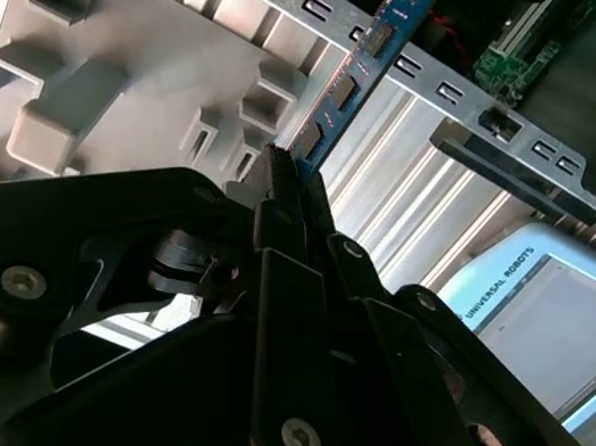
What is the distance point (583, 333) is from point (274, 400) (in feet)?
1.692

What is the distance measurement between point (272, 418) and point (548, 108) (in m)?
0.363

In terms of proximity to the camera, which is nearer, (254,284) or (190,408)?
(190,408)

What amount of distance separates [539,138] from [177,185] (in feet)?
0.605

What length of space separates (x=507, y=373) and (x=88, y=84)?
0.293 m

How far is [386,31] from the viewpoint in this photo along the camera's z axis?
0.154 m

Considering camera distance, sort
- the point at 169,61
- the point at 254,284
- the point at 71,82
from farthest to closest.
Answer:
the point at 169,61
the point at 71,82
the point at 254,284

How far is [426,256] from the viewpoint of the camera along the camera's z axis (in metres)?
0.474

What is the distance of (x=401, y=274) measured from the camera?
18.91 inches

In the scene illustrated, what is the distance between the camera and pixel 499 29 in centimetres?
30.4

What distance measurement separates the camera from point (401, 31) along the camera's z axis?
147mm

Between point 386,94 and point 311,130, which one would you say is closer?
point 311,130

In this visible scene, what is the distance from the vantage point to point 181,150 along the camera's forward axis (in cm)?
39.7

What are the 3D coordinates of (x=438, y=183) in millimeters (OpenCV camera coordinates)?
(113, -32, 438)

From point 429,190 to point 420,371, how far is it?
36.3 cm

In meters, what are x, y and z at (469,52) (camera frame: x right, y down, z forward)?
(0.075, -0.075, 0.238)

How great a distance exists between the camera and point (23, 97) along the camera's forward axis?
365mm

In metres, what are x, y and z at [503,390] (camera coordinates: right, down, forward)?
(0.040, 0.033, 0.107)

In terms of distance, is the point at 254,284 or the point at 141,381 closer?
the point at 141,381

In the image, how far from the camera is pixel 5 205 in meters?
0.083

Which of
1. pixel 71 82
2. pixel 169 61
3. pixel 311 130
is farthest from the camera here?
pixel 169 61

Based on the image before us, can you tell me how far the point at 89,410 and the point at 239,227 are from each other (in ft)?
0.203

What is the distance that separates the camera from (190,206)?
0.355 ft
